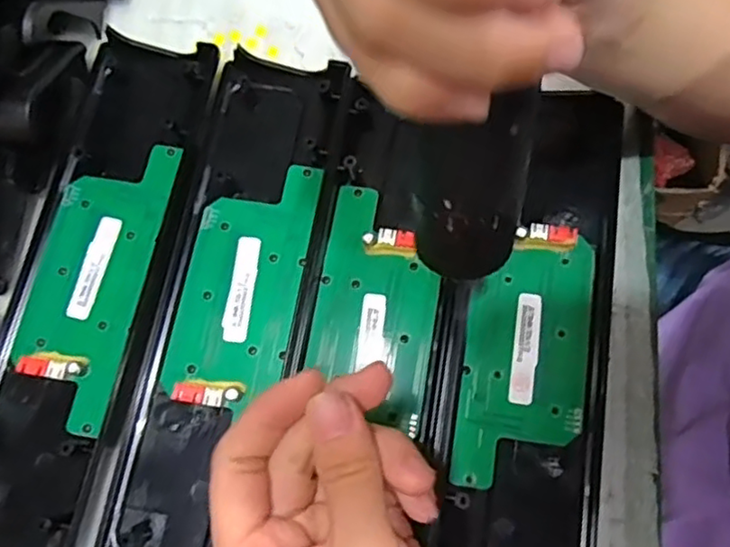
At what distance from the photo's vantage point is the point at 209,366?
291 millimetres

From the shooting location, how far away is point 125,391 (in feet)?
0.973

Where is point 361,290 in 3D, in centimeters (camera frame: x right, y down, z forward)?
(-0.1, 0.8, 29.4)

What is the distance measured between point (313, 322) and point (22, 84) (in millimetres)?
174

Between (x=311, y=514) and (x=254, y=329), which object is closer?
(x=311, y=514)

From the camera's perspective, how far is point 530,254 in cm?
28.9

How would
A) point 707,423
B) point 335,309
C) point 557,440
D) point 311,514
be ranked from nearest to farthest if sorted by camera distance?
point 311,514 → point 557,440 → point 335,309 → point 707,423

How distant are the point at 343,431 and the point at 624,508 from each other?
0.144 metres

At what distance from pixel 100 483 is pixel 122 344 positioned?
0.060 meters

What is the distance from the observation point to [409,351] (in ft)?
0.938

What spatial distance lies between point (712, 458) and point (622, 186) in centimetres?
16.3

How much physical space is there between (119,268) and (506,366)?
185 millimetres

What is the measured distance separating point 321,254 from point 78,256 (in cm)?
11.5

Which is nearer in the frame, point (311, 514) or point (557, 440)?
point (311, 514)

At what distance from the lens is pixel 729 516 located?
32.6cm

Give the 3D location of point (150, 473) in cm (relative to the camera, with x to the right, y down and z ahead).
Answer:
(-9.3, 8.7, 28.8)

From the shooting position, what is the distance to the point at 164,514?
28.3 centimetres

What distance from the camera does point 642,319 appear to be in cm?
29.3

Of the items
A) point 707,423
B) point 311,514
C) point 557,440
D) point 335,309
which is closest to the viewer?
point 311,514

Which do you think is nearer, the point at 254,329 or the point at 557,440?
the point at 557,440

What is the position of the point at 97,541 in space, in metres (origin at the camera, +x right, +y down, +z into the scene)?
(-0.111, 0.113, 0.280)

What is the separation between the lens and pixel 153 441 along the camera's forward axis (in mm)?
292

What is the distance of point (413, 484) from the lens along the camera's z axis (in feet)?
0.679
